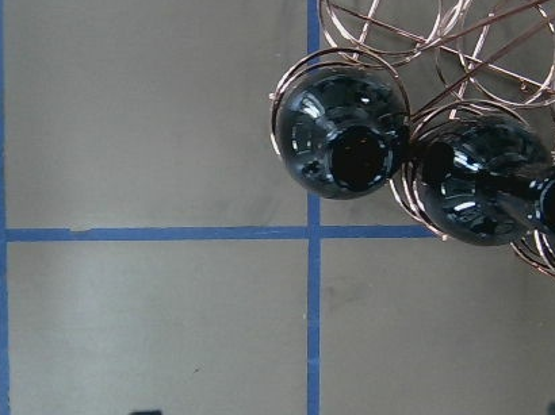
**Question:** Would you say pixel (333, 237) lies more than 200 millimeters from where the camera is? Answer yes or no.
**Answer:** yes

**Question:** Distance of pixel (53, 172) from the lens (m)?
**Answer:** approx. 0.49 meters

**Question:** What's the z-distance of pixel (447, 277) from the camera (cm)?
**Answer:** approx. 49 centimeters

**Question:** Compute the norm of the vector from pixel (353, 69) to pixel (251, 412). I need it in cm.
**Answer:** approx. 30 centimeters

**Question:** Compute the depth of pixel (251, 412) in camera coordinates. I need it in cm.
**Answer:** approx. 50 centimeters

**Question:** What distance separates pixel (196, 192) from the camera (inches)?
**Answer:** approx. 19 inches

